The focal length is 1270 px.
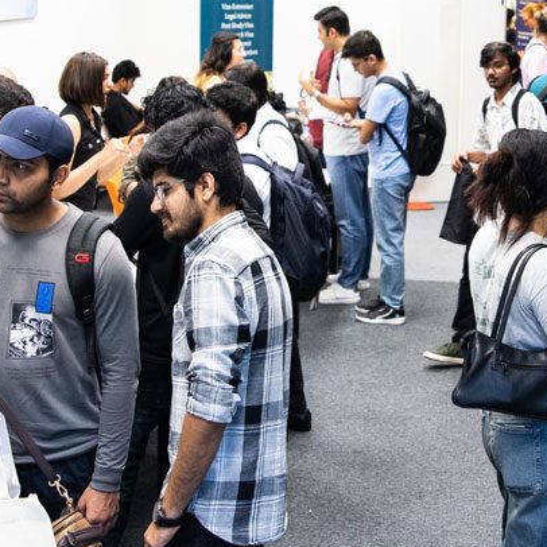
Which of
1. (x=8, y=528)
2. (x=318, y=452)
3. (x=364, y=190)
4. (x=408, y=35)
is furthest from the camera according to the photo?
(x=408, y=35)

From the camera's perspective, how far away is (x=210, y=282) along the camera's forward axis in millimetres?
2528

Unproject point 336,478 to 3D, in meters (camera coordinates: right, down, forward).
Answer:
(0.25, 0.80, 5.04)

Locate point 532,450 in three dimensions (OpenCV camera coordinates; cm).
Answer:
(62, 42, 303)

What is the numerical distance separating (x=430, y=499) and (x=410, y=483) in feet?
0.58

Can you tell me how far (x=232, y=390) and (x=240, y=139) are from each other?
239 centimetres

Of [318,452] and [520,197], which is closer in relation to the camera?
[520,197]

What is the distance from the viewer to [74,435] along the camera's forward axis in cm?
307

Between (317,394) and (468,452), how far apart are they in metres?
0.98

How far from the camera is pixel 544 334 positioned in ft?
9.54

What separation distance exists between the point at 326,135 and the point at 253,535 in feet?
16.9

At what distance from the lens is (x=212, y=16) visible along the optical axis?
12173 mm

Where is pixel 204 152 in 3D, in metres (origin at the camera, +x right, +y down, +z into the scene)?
(-0.14, -0.25, 2.60)

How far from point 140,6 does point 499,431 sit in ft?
32.7

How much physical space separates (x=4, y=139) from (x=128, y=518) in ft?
6.78

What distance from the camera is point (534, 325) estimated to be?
2.91 m

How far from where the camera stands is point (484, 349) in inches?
118

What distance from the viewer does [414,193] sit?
1133cm

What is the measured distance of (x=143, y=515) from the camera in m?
4.73

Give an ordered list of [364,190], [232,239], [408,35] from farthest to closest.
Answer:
[408,35] > [364,190] > [232,239]

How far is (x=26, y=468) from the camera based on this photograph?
9.70ft

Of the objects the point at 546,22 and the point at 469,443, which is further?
the point at 546,22

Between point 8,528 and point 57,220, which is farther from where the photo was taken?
point 57,220
